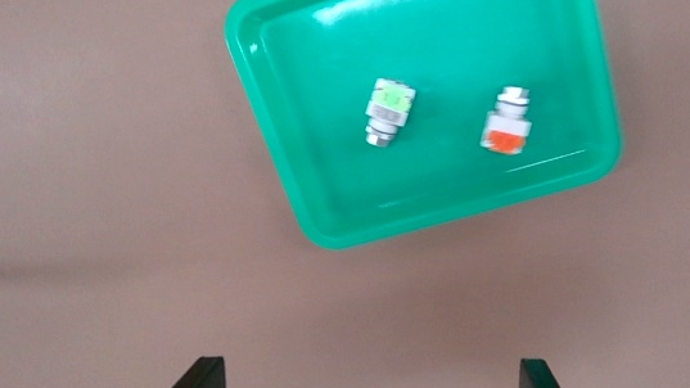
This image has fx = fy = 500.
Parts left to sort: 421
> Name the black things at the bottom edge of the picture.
Gripper fingertips
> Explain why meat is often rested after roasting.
Resting lets the juices settle back into the meat, so less runs out when it is cut.
> In 3D, how far are the fingertips from the tray located at (311, 36)? Reply in plain English.
The fingertips are 38.9 cm from the tray located at (311, 36).
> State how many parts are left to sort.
There are 421 parts left to sort.
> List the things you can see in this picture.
A tray, two small parts, gripper tips
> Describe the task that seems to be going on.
A gripper seems to be picking up or placing small parts in a tray.
